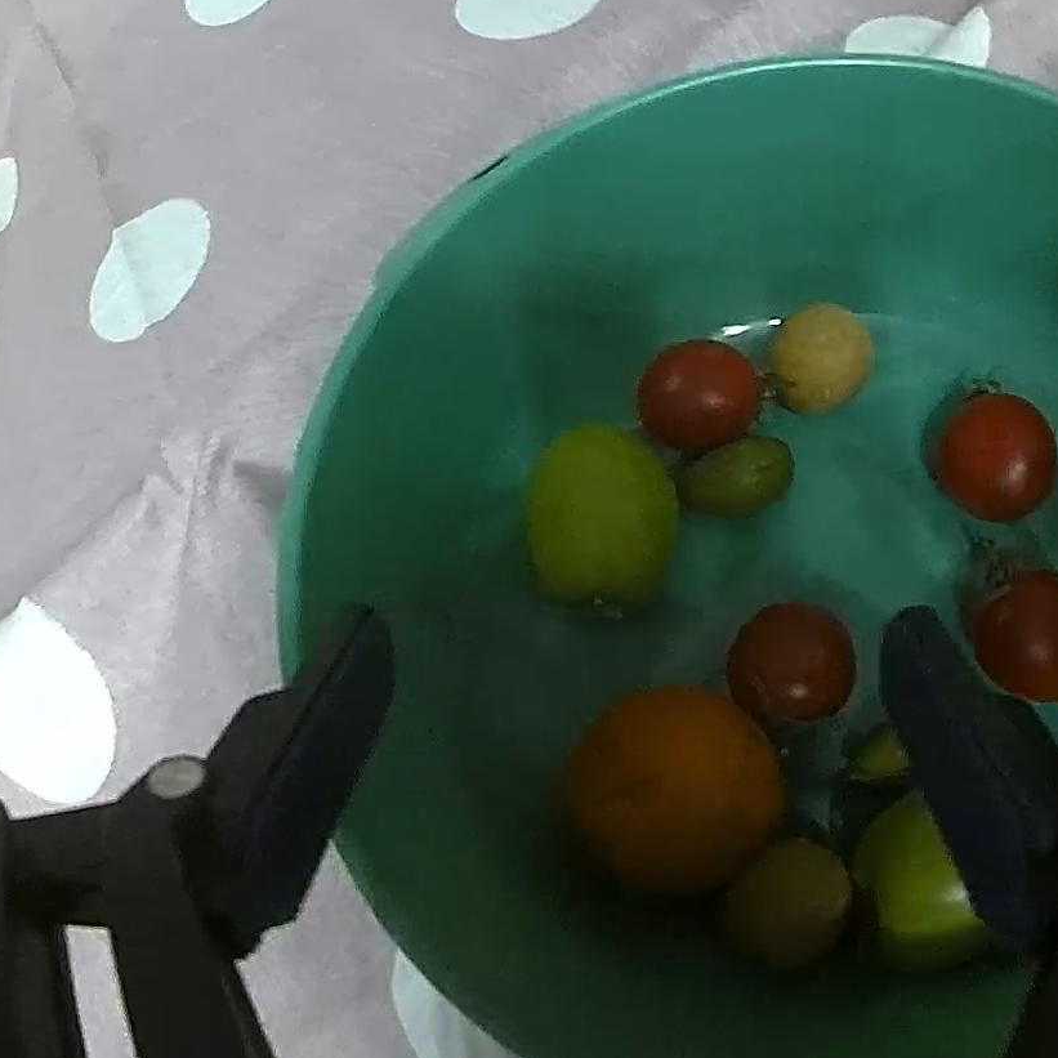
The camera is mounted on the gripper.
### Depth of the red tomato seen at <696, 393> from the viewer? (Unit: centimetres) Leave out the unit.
19.2

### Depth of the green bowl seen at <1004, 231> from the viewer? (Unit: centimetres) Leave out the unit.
17.9

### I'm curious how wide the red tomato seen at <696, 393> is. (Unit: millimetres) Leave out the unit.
30

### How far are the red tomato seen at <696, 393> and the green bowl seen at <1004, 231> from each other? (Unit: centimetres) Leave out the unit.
8.8

